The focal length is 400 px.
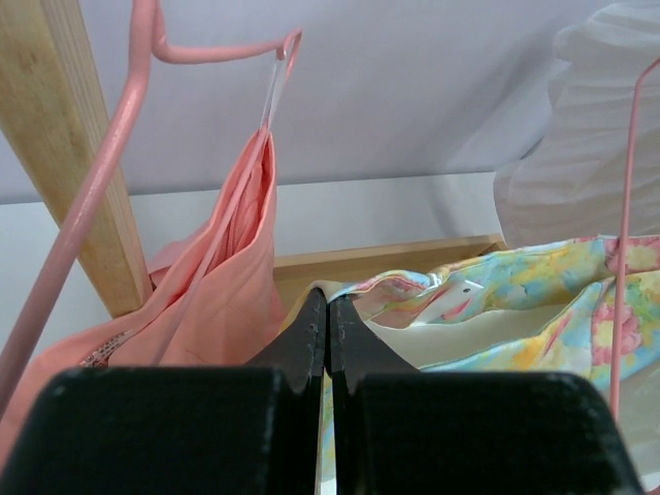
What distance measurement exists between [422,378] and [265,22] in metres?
0.453

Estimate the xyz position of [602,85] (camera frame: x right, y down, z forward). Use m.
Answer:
(0.269, -0.164, 0.393)

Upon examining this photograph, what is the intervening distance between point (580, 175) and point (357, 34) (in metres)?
0.283

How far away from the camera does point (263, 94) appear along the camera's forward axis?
1.619 feet

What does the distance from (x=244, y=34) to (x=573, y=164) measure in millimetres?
366

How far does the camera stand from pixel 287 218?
2.095 ft

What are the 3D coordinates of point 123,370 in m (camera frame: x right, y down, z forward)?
(-0.018, 0.010, 0.035)

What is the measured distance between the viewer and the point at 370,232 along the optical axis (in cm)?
66.8

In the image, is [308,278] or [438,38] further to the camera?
[308,278]

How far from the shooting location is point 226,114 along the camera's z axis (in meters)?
0.507

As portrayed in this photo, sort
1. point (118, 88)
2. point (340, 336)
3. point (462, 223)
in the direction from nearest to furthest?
point (340, 336), point (118, 88), point (462, 223)

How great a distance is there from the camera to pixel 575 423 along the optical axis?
0.032m

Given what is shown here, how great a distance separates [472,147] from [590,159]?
0.343 metres

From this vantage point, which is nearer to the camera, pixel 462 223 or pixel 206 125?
pixel 206 125

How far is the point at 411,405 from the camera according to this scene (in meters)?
0.033

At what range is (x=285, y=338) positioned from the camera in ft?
0.316

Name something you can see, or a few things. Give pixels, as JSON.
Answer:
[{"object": "thin pink hanger", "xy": [123, 117]}]

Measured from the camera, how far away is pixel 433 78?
547 mm
